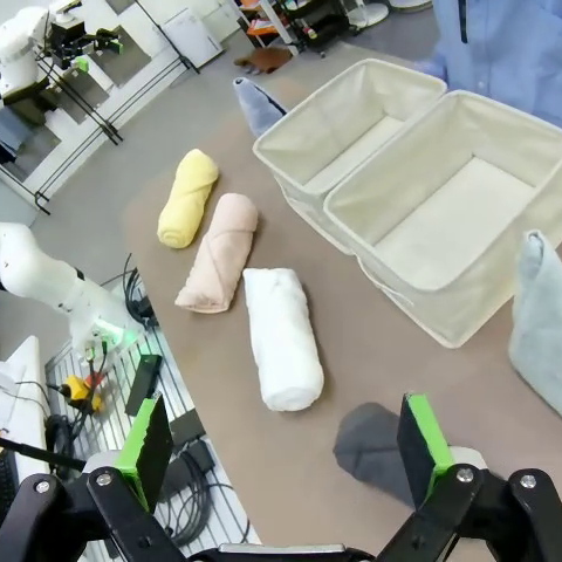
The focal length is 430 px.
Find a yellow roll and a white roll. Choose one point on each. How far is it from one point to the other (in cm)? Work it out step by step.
Yellow roll: at (197, 175), depth: about 89.3 cm
White roll: at (282, 342), depth: about 54.9 cm
Difference in the image plane: about 36.6 cm
Depth difference = 89.3 - 54.9 = 34.4 cm
Straight-line distance = sqrt(difference in the image plane^2 + depth difference^2) = sqrt(36.6^2 + 34.4^2) = 50.2 cm
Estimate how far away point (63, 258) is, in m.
3.187
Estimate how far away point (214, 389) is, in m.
0.660
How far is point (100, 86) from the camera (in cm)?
373.8
